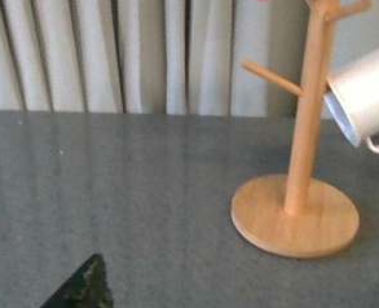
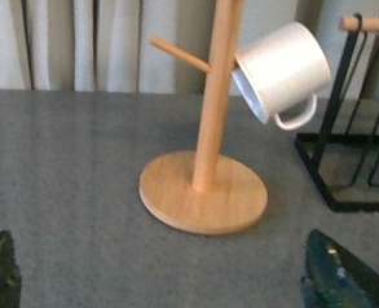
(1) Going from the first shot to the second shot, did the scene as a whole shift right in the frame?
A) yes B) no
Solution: B
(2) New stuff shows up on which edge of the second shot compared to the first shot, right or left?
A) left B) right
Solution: B
